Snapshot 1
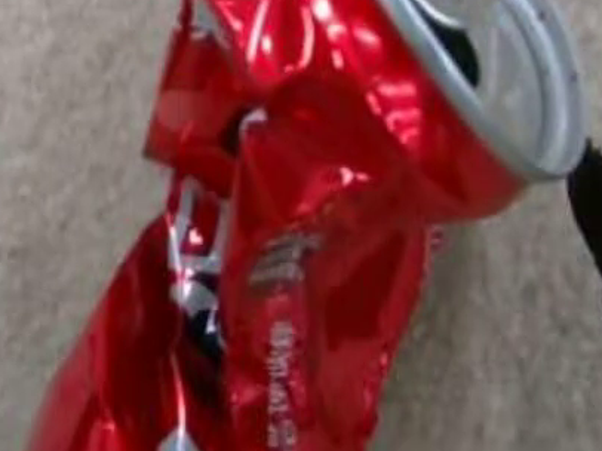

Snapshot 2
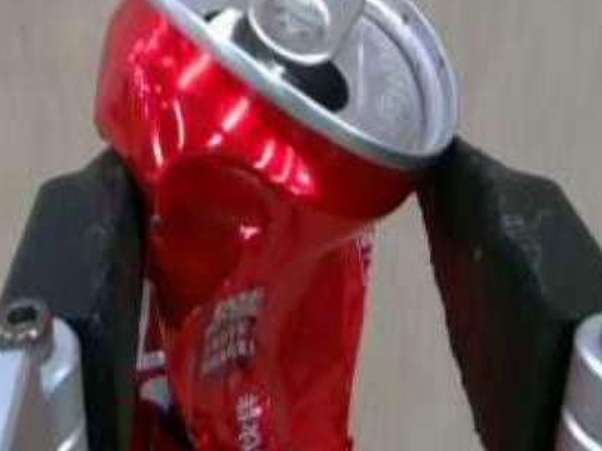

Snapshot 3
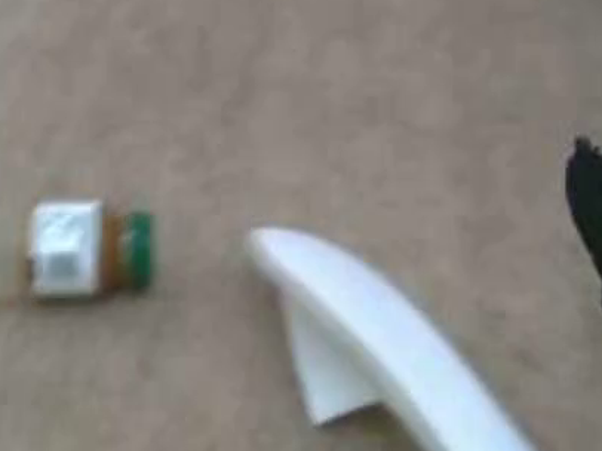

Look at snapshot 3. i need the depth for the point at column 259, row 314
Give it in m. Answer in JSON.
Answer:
{"value_m": 0.537}
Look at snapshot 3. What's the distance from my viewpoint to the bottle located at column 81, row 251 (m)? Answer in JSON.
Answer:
{"value_m": 0.496}
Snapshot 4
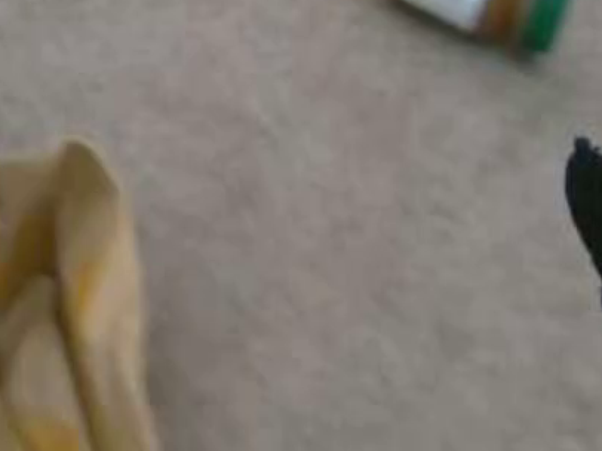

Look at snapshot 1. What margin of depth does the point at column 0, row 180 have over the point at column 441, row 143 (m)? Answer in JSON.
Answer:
{"value_m": 0.063}
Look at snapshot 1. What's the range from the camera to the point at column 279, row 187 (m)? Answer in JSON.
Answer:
{"value_m": 0.097}
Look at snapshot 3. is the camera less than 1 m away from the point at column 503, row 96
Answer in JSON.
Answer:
{"value": true}
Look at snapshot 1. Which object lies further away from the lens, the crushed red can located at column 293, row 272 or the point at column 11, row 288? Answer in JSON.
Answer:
{"value": "point at column 11, row 288"}
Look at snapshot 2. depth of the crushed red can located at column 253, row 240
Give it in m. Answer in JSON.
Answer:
{"value_m": 0.109}
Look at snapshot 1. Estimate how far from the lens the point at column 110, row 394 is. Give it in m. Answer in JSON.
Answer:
{"value_m": 0.103}
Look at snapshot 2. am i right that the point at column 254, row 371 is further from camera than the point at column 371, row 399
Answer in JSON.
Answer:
{"value": false}
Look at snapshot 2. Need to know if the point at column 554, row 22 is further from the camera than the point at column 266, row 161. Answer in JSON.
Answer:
{"value": true}
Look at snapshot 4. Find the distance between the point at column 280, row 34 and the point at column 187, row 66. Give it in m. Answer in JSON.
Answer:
{"value_m": 0.055}
